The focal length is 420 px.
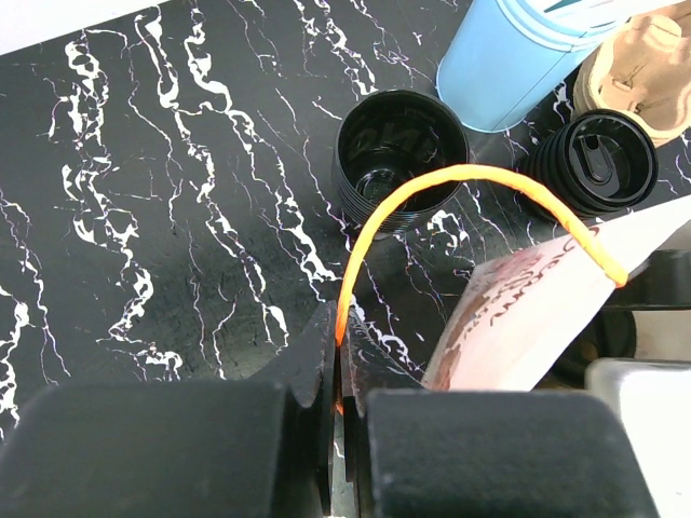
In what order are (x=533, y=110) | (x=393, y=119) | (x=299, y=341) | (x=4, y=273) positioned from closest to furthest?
(x=299, y=341), (x=393, y=119), (x=4, y=273), (x=533, y=110)

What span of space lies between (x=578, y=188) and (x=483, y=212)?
90 millimetres

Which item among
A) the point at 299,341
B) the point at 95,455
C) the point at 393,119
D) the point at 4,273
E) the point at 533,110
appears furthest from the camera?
the point at 533,110

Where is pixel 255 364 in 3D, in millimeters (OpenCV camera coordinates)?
(-20, 22, 90)

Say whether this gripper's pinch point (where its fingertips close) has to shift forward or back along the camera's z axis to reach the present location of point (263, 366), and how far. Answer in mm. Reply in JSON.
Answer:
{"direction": "back", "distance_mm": 60}

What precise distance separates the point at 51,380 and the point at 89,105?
0.257 metres

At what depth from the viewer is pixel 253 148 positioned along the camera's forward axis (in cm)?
40.9

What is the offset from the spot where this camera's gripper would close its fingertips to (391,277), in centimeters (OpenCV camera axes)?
(4.4, -0.5, 25.4)

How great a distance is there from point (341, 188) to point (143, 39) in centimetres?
29.8

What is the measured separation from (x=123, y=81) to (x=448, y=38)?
33.5 centimetres

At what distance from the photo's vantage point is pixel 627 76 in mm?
421

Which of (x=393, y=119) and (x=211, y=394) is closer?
(x=211, y=394)

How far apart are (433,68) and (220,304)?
323 millimetres

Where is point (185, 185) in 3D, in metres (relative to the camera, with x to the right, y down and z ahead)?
(-0.154, -0.074, 0.398)

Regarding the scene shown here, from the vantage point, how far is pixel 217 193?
0.399 m

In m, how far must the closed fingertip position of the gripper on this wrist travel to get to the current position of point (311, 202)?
0.271

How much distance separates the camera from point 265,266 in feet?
1.292

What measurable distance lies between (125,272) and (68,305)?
57mm

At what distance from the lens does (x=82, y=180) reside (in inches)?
15.34

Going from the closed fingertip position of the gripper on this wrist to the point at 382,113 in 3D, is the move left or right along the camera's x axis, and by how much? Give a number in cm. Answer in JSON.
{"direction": "right", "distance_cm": 2.7}

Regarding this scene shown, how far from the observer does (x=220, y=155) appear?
405 mm

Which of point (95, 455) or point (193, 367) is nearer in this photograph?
point (95, 455)

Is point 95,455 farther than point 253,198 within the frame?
No

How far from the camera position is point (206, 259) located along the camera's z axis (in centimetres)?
39.0

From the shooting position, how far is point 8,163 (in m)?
0.386

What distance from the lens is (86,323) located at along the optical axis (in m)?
0.372

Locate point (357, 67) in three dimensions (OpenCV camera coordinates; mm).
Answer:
(11, -201, 431)
